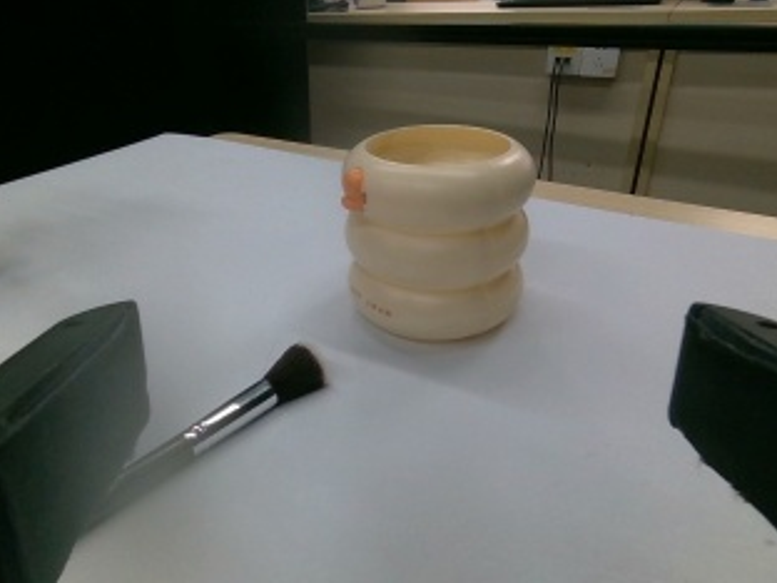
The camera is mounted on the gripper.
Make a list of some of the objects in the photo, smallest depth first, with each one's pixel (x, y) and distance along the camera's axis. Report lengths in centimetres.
- cream ribbed cup: [437, 225], 25.9 cm
- makeup brush: [297, 372], 26.3 cm
- white power outlet: [576, 61], 137.3 cm

